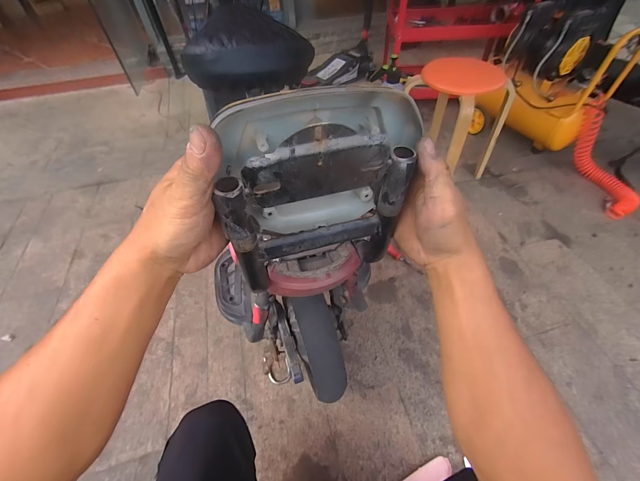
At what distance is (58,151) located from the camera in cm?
160.0

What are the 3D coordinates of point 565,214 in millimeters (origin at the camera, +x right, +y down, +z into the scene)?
(910, -98, 1068)

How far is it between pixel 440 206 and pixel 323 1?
2.397m

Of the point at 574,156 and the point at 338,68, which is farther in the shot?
the point at 338,68

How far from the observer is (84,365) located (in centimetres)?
21.1

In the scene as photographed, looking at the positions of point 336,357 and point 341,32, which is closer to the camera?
point 336,357

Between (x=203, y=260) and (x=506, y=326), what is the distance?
262 mm

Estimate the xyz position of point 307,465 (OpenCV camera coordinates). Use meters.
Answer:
(-0.028, 0.525, 0.700)

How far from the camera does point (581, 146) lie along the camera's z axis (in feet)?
3.651

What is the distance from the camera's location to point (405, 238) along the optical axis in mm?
288

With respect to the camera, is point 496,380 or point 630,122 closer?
point 496,380

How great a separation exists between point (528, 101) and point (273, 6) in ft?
5.755

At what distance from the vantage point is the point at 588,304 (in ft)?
2.843

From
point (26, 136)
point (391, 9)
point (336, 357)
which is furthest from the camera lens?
point (26, 136)

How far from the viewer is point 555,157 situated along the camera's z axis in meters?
1.204

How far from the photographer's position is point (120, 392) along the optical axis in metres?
0.239

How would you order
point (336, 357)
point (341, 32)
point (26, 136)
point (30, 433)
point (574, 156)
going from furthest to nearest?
point (341, 32) → point (26, 136) → point (574, 156) → point (336, 357) → point (30, 433)

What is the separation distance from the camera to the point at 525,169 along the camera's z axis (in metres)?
1.229

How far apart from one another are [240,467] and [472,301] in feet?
1.427

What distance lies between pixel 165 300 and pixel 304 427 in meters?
0.654

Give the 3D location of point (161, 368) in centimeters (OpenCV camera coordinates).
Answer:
(-44.9, 36.2, 85.5)

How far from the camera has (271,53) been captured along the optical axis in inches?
17.54

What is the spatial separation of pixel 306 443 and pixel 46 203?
4.789ft
